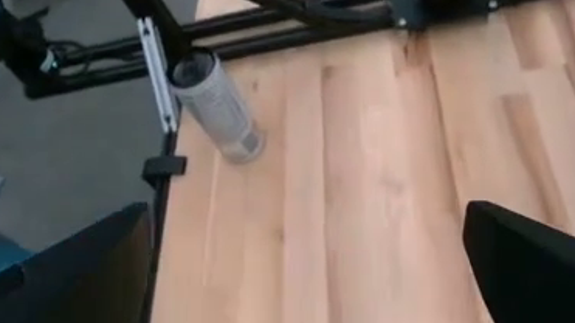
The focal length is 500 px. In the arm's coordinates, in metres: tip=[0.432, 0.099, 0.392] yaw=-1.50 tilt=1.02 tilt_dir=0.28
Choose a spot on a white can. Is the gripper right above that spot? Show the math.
White can: pixel (203, 89)
Spot straight below the gripper: below the picture
Offset right in the picture ≈ -0.161 m
Offset up in the picture ≈ 0.280 m
Picture right, in the arm's axes = (cos(yaw), sin(yaw)) = (cos(-1.50), sin(-1.50)) = (0.071, -0.997)
Picture up, in the arm's axes = (-sin(yaw), cos(yaw)) = (0.997, 0.071)
Move = offset right × picture right + offset up × picture up = -0.161 × (0.071, -0.997) + 0.280 × (0.997, 0.071) = (0.268, 0.180) m
New position = tip + move = (0.432, 0.099) + (0.268, 0.180) = (0.700, 0.279) m
Distance to move = √(0.268² + 0.180²) = 0.323 m
Lined up (within 0.02 m)? 0.323 ≥ 0.02, so no
